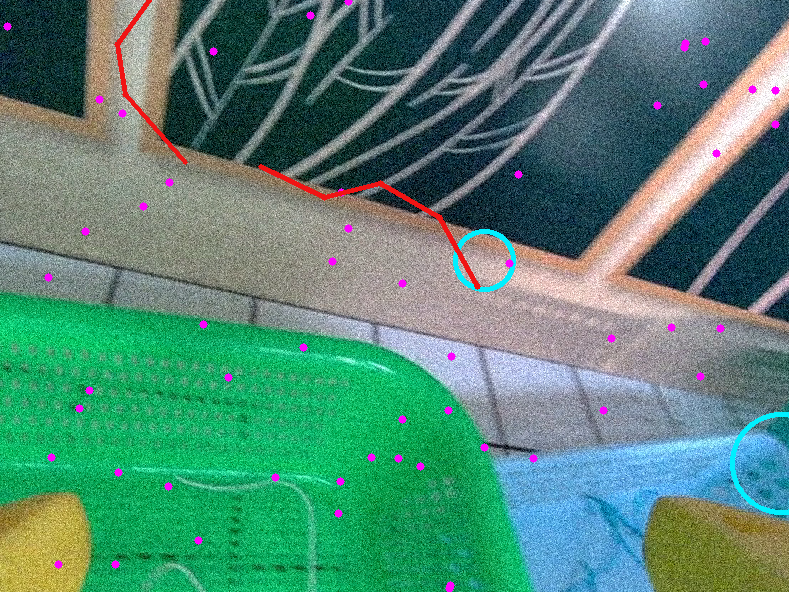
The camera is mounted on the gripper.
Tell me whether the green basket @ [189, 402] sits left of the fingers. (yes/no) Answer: Yes
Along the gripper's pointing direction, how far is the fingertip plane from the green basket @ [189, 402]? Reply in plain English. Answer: About 174 millimetres, forward only.
